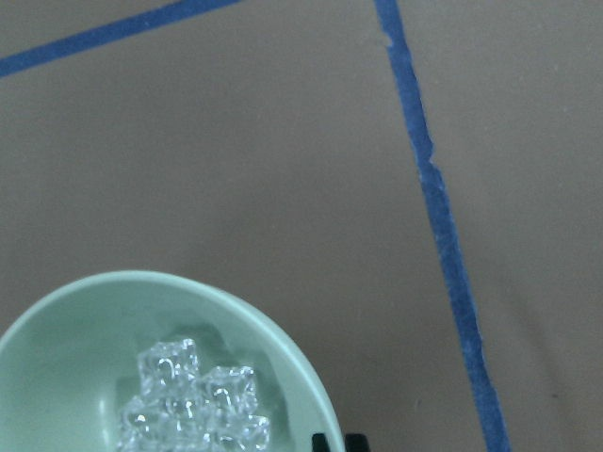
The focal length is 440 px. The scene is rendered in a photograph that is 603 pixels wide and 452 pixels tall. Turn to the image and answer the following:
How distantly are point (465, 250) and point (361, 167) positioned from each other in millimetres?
59

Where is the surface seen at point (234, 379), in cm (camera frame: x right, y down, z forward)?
(-3.0, 6.7, 18.9)

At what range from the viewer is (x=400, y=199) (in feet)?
0.642

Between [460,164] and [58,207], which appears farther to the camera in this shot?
[58,207]

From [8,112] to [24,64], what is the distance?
0.026m

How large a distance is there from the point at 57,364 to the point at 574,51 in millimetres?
259

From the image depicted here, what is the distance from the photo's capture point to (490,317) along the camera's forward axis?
18.8cm

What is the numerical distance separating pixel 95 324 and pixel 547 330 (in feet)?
0.625

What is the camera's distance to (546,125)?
0.189 metres

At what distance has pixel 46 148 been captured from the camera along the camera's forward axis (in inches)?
8.70

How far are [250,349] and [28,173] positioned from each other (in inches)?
5.71

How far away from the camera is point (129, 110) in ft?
0.709

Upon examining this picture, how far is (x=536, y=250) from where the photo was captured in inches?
7.36

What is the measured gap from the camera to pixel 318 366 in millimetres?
195

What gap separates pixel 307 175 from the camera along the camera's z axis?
202mm

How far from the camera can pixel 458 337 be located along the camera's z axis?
0.619 feet

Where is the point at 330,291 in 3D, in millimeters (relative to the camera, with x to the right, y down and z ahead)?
(13, 30, 198)

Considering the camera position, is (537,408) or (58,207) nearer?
(537,408)

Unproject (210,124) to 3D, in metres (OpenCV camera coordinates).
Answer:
(-0.044, -0.048, 0.210)
